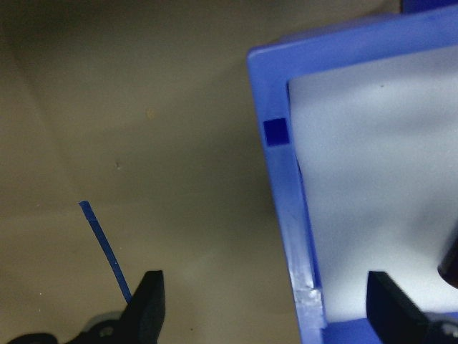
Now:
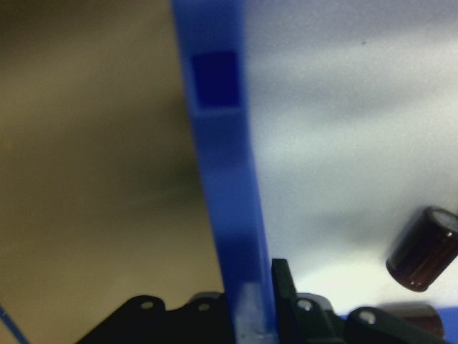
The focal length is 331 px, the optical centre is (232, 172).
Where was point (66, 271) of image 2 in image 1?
[178, 235]
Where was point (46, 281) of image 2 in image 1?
[160, 242]
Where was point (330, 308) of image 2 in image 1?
on the gripper
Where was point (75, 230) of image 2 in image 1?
[193, 198]
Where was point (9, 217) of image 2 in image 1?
[143, 180]
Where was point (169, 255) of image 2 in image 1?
[270, 234]
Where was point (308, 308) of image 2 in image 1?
on the gripper
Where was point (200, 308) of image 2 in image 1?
on the gripper
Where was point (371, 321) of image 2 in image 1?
on the gripper
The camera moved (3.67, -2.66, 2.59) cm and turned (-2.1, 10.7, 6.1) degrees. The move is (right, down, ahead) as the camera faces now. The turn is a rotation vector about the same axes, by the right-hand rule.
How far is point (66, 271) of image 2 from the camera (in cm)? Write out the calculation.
Match in image 1: (178, 235)
Lens distortion: small
With the camera's turn undone = (178, 235) rotated by (2.1, -10.7, -6.1) degrees = (119, 234)
Shift in x = 119 - 66 = 53 px
Pixels from centre = 119 - 232 = -113 px
Depth = (focal length * move right - pixels from centre * move ahead) / shift = (331 * 3.67 - (-113) * 2.59) / 53 = (1214.77 - (-292.67)) / 53 = 1507.44 / 53 = 28.4 cm
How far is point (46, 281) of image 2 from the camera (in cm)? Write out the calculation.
Match in image 1: (160, 242)
Lens distortion: small
With the camera's turn undone = (160, 242) rotated by (2.1, -10.7, -6.1) degrees = (101, 244)
Shift in x = 101 - 46 = 55 px
Pixels from centre = 101 - 232 = -131 px
Depth = (focal length * move right - pixels from centre * move ahead) / shift = (331 * 3.67 - (-131) * 2.59) / 55 = (1214.77 - (-339.29)) / 55 = 1554.06 / 55 = 28.3 cm
